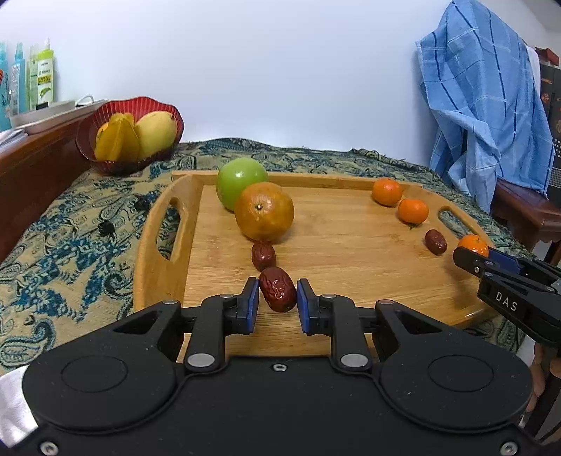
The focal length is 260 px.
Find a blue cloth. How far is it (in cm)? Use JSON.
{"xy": [482, 95], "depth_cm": 50.0}
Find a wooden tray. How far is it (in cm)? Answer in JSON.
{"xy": [349, 244], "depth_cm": 25.9}
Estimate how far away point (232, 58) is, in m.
0.561
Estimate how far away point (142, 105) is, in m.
0.479
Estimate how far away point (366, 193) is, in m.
0.366
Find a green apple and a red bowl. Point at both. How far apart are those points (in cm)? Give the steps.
Green apple: at (242, 171), depth ~ 26.2 cm
Red bowl: at (139, 106), depth ~ 47.9 cm
Offset in the image plane ~ 33.8 cm
Depth offset = 47.9 - 26.2 = 21.7 cm
Total distance = sqrt(offset in the image plane**2 + depth offset**2) = sqrt(33.8**2 + 21.7**2) = 40.2 cm
